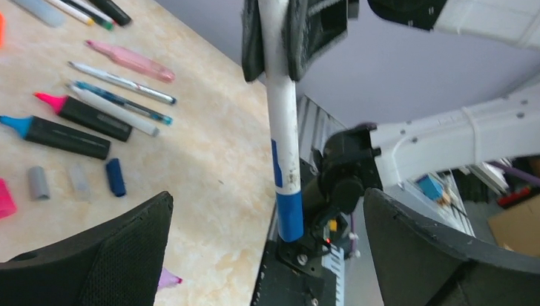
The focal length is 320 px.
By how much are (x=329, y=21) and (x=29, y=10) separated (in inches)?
15.54

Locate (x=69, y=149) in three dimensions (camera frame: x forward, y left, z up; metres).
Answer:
(0.316, 0.199, 0.003)

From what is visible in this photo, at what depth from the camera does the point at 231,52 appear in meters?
0.66

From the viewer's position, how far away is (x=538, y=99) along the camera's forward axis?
1.061ft

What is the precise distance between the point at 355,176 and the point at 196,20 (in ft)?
1.53

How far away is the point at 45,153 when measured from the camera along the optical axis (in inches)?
12.04

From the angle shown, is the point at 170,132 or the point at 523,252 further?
the point at 523,252

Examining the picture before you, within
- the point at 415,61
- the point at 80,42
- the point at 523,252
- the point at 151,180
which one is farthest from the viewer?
the point at 523,252

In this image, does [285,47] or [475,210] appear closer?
[285,47]

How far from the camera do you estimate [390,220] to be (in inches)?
4.22

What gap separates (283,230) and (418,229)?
0.352 feet

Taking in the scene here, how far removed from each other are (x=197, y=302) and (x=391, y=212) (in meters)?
0.26

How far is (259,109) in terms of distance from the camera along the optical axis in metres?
0.58

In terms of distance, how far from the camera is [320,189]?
1.361 ft

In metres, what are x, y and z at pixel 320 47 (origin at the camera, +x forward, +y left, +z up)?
(0.185, -0.029, 0.061)

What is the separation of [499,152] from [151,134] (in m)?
0.39

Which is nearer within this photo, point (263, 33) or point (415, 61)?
point (263, 33)

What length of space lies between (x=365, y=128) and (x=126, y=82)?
1.013 ft

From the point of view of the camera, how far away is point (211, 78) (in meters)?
0.55

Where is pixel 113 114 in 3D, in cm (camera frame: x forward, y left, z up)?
(37.4, 18.4, 4.6)

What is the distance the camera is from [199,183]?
40.0 centimetres

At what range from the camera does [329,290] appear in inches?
16.41

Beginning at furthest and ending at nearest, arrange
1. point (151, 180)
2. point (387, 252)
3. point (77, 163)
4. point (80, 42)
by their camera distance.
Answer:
1. point (80, 42)
2. point (151, 180)
3. point (77, 163)
4. point (387, 252)
